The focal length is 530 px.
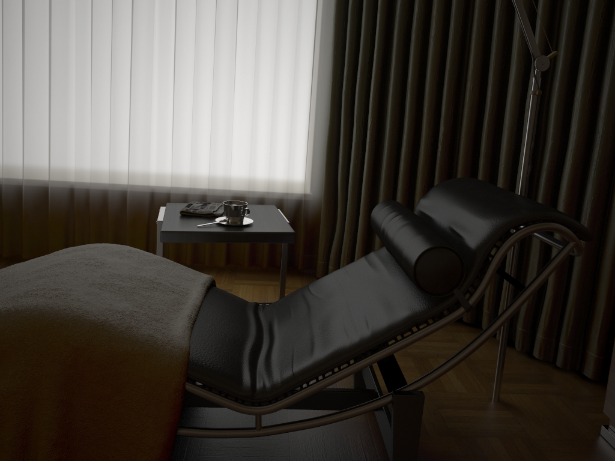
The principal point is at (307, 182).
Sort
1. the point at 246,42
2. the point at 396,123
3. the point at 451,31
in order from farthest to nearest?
the point at 246,42 → the point at 396,123 → the point at 451,31

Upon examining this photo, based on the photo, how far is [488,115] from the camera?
2.36 metres

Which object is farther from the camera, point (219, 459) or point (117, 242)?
point (117, 242)

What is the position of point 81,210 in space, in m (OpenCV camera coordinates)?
(-1.27, 0.16, 2.99)

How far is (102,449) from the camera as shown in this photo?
1228 mm

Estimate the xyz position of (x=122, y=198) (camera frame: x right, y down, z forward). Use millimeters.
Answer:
(-1049, 89, 3012)

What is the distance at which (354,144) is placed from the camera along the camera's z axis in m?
2.76

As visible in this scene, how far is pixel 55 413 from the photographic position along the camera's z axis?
118 cm

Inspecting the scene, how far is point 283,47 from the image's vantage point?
9.61 ft

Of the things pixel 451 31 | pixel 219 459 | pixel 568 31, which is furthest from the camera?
pixel 451 31

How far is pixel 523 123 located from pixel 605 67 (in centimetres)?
40

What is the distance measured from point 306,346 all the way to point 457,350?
3.71 ft

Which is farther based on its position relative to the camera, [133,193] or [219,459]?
[133,193]

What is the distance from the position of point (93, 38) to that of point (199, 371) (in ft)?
7.16

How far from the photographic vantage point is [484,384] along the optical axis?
6.59 ft

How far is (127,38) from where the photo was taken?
288cm

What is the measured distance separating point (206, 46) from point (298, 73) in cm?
53

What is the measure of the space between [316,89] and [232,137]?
0.54 m

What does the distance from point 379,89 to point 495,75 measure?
0.57 meters

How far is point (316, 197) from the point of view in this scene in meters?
3.07

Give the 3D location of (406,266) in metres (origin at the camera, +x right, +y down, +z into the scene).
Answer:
(0.24, 0.21, 1.31)

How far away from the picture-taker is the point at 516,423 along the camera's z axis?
69.6 inches

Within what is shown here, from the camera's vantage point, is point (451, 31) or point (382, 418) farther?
point (451, 31)
